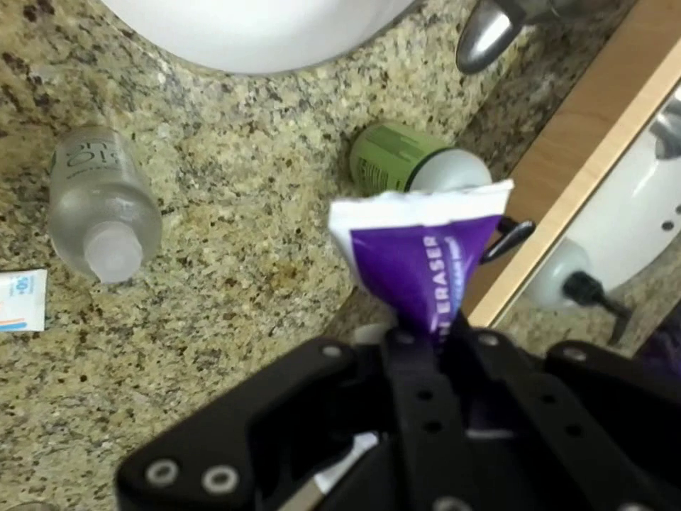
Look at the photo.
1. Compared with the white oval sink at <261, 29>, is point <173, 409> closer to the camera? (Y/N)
N.
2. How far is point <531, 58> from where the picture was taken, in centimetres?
~46.4 centimetres.
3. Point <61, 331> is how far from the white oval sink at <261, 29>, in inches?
~11.2 inches.
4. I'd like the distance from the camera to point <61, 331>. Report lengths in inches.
~16.2 inches.
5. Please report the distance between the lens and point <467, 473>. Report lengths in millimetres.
~76 millimetres.
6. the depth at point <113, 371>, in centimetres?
~44.8 centimetres.
